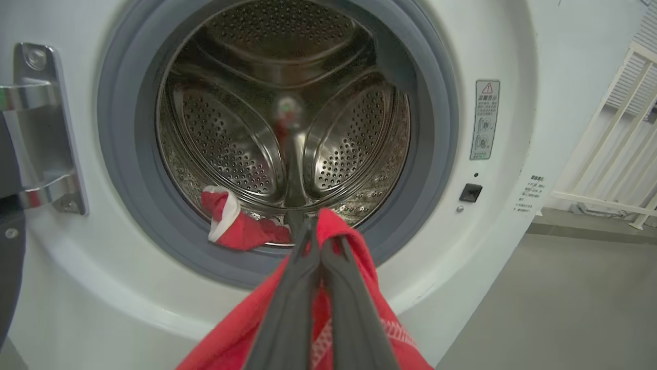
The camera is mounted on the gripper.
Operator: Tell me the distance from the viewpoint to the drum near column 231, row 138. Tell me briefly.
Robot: 54.0 cm from the camera.
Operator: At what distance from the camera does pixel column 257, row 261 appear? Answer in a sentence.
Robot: I'd say 31.4 cm.
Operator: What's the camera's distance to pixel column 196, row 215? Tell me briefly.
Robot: 29.5 cm.
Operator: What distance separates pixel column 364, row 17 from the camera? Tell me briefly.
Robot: Depth: 19.9 cm.
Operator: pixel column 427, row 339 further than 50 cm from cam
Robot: No.
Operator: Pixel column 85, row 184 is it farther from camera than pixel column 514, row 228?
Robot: No.
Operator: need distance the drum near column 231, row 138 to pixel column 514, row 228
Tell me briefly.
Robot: Roughly 51.5 cm in a straight line.
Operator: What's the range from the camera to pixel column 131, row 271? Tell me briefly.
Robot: Depth: 24.2 cm.
